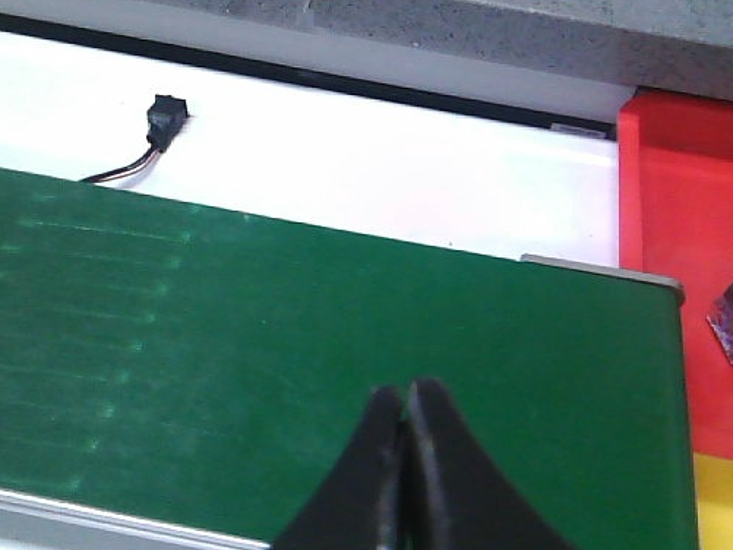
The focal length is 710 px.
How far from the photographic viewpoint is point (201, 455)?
287mm

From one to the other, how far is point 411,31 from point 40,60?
26.3cm

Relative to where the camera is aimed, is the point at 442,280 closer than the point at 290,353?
No

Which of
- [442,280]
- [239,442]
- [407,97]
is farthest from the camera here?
[407,97]

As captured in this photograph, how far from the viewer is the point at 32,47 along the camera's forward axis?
521mm

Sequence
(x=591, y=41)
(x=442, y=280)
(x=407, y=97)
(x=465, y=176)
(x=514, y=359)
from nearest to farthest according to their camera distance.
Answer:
(x=514, y=359), (x=442, y=280), (x=591, y=41), (x=465, y=176), (x=407, y=97)

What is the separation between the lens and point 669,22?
1.371 feet

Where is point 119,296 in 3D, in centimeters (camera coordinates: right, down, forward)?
(-11.0, 0.9, 32.8)

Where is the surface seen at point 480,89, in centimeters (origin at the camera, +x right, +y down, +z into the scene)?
(7.9, -12.9, 49.0)

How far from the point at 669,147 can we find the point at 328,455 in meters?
0.332

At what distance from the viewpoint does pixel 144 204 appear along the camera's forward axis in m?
0.358

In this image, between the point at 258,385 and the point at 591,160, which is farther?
the point at 591,160

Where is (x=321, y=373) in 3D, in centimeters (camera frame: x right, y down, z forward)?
(-1.9, 4.2, 30.8)

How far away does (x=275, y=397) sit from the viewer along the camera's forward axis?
0.991ft

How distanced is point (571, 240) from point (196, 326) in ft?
0.780

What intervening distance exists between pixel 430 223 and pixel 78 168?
22.2 centimetres

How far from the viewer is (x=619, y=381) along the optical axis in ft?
1.011

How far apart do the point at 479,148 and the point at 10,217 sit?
28.3 cm

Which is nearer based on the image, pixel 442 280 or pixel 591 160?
pixel 442 280

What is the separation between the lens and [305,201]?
45.1 centimetres

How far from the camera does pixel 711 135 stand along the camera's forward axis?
463 millimetres

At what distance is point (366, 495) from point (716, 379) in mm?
356

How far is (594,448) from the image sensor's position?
291 millimetres
